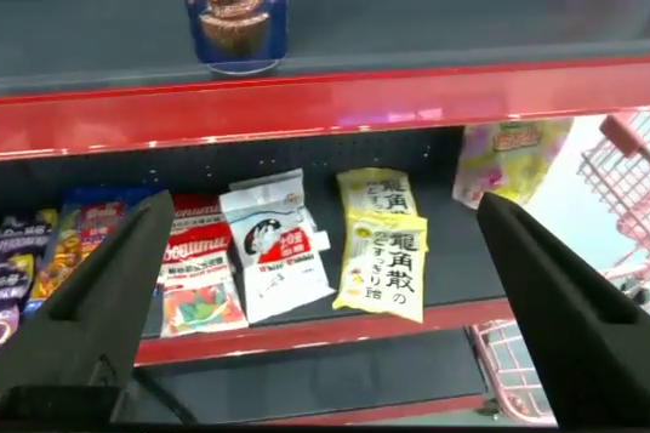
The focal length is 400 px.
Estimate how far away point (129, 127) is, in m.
0.264
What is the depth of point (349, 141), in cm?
72.3
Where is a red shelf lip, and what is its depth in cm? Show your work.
Pixel: (72, 123)
Endpoints: (292, 77), (296, 135)
Span in pixels = √((296 - 292)² + (135 - 77)²) = 58 px
Physical span ≈ 3.8 cm
Depth = focal length × physical span / span in pixels = 400 × 3.8 / 58 = 26.2 cm
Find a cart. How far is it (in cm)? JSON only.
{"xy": [632, 164], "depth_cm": 56.6}
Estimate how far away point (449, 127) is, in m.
0.717
